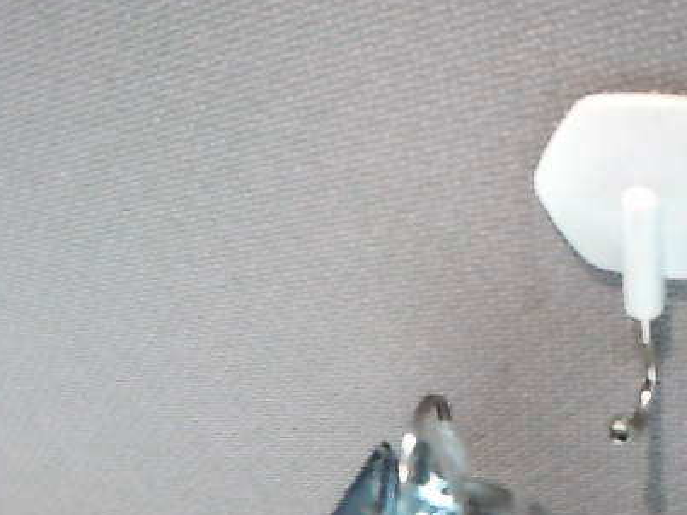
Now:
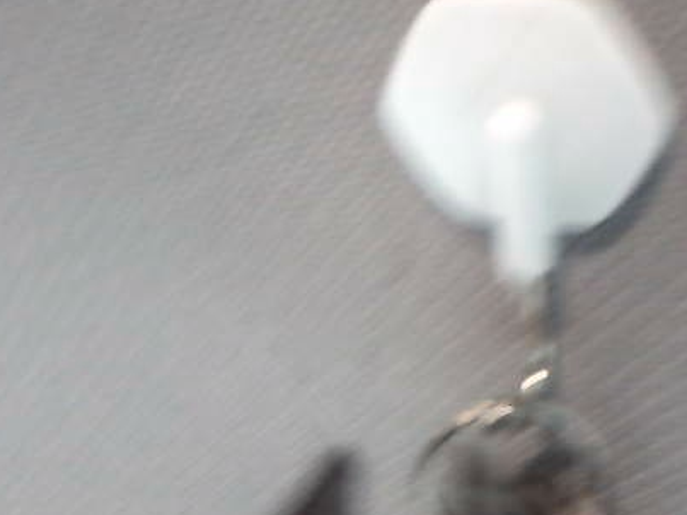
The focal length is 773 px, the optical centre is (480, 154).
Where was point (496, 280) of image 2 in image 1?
[614, 317]
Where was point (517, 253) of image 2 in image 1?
[636, 295]
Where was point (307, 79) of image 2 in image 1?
[471, 153]
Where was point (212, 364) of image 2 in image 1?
[366, 368]
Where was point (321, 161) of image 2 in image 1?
[475, 215]
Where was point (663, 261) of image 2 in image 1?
out of view
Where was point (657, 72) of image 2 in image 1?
out of view
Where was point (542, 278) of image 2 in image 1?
[653, 314]
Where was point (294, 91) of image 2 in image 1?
[459, 161]
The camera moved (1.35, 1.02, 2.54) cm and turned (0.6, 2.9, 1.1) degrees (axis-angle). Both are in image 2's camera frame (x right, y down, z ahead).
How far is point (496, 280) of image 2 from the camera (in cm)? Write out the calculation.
In image 1: (614, 317)
Lens distortion: small
With the camera's turn undone = (614, 317) rotated by (-0.6, -2.9, -1.1) degrees = (577, 322)
Shift in x = 577 - 496 = 81 px
Pixels from centre = 577 - 480 = 97 px
Depth = (focal length × move right - pixels from centre × move ahead) / shift = (773 × 1.35 - 97 × 2.54) / 81 = (1043.55 - 246.38) / 81 = 797.17 / 81 = 9.8 cm
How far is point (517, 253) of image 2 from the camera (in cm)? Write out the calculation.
In image 1: (636, 295)
Lens distortion: small
With the camera's turn undone = (636, 295) rotated by (-0.6, -2.9, -1.1) degrees = (599, 299)
Shift in x = 599 - 517 = 82 px
Pixels from centre = 599 - 480 = 119 px
Depth = (focal length × move right - pixels from centre × move ahead) / shift = (773 × 1.35 - 119 × 2.54) / 82 = (1043.55 - 302.26) / 82 = 741.29 / 82 = 9.0 cm
